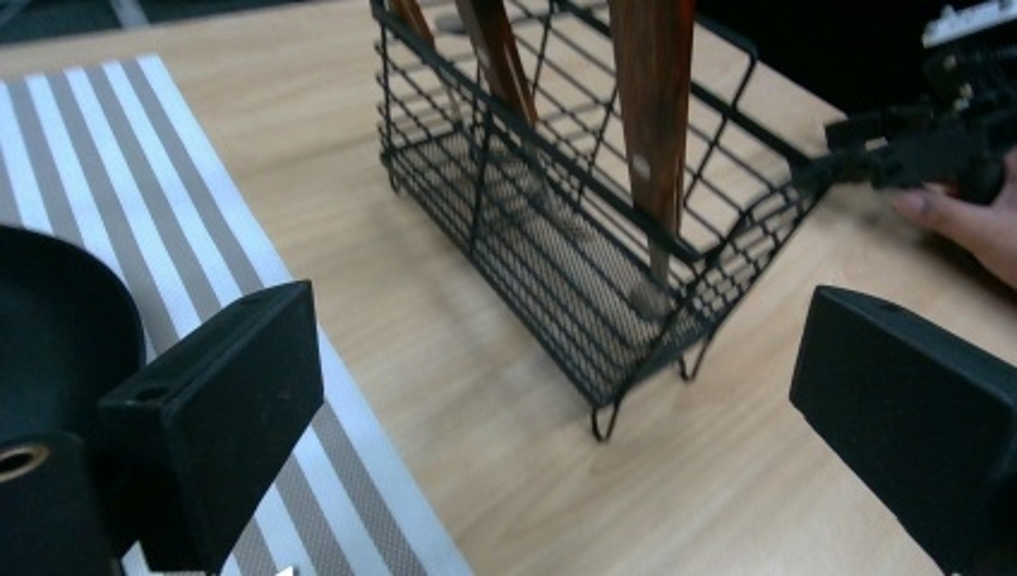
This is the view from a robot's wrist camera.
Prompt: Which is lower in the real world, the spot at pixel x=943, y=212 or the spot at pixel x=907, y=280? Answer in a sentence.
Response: It's the spot at pixel x=907, y=280.

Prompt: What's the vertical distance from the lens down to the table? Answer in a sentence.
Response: The camera is at 23.1 cm.

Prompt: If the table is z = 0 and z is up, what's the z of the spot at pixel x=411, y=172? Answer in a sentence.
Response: It's 1.5 cm up.

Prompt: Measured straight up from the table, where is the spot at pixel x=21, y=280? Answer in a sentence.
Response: Its height is 1.5 cm.

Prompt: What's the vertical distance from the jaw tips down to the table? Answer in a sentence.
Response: The drop is 14.0 cm.

